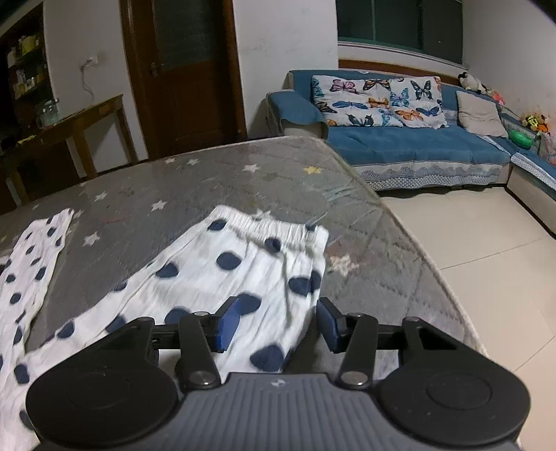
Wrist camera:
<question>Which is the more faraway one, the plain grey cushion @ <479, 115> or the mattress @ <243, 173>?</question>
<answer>the plain grey cushion</answer>
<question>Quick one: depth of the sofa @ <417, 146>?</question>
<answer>roughly 129.7 cm</answer>
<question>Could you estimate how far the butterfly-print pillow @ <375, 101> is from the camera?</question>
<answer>roughly 158.8 cm</answer>
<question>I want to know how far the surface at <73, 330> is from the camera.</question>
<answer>roughly 14.2 cm</answer>
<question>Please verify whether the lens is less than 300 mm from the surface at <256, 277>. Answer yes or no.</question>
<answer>yes</answer>
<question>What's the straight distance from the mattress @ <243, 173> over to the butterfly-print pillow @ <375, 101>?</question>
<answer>roughly 173.2 cm</answer>
